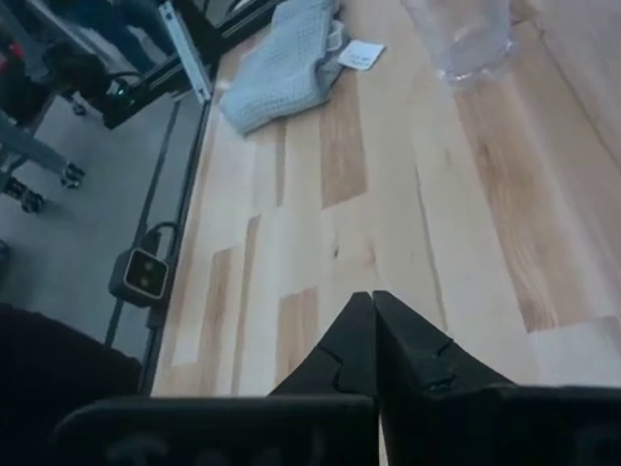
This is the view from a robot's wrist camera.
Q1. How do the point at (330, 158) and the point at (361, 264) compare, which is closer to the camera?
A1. point at (361, 264)

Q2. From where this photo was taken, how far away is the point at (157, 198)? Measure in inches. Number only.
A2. 97.4

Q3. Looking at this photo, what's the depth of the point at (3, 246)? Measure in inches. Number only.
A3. 135.6

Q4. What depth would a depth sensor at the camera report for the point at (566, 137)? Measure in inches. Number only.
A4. 10.7

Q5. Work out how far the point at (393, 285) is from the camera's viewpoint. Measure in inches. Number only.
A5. 11.5

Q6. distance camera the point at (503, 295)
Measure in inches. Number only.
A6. 9.6

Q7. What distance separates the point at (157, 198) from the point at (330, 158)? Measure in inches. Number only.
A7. 89.4

